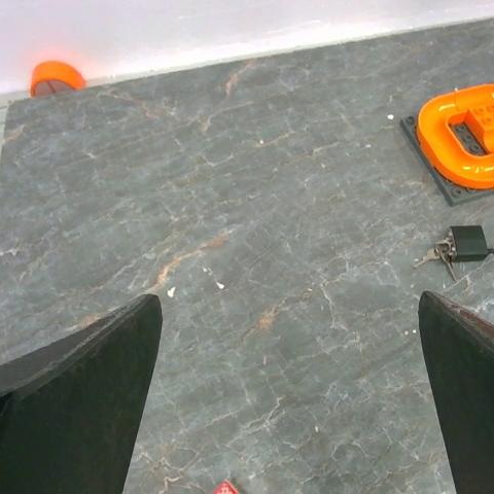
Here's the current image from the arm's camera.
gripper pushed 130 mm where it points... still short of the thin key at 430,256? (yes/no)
Yes
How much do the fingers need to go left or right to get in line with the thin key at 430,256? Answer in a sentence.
For the fingers to line up with the thin key at 430,256, the hand should shift 137 mm right.
